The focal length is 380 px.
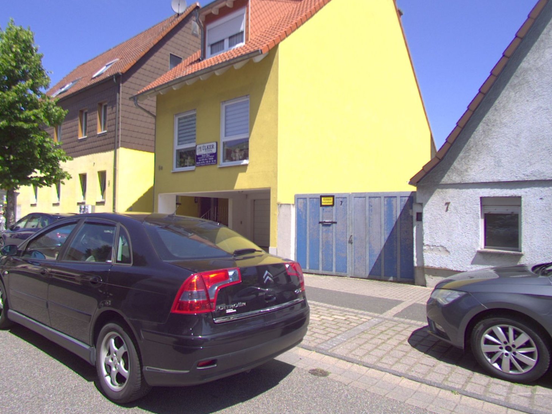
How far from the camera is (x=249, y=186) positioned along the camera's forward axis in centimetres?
1070

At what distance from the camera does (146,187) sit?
16.0 metres

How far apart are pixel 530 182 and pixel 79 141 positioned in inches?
679

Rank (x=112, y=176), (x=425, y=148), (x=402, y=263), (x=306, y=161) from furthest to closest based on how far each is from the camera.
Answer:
(x=425, y=148), (x=112, y=176), (x=306, y=161), (x=402, y=263)

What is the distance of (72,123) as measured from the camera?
17415mm

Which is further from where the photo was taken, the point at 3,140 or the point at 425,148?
the point at 425,148

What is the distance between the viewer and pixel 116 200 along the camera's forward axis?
48.8 ft

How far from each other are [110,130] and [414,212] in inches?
490

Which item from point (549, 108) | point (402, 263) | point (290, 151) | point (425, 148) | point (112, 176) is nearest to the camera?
point (549, 108)

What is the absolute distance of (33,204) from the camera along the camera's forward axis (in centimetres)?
2038

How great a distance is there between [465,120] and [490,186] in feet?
4.37

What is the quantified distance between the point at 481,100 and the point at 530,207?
2104 millimetres

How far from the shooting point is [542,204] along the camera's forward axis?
7248 millimetres

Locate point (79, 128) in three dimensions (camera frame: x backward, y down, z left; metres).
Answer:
(-17.10, -3.68, 9.37)

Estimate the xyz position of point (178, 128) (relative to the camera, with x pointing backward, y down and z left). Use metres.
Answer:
(-12.91, -2.67, 3.44)

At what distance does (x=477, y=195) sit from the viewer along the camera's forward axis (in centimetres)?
779

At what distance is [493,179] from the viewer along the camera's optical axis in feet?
25.0

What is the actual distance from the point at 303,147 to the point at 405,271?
4.42m

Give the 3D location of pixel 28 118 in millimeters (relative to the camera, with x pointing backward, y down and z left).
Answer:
(-11390, -2800, 8022)

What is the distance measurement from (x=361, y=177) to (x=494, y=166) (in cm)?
688

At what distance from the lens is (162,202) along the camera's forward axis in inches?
530

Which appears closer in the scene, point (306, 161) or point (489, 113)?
point (489, 113)

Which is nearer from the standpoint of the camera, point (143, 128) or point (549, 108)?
point (549, 108)
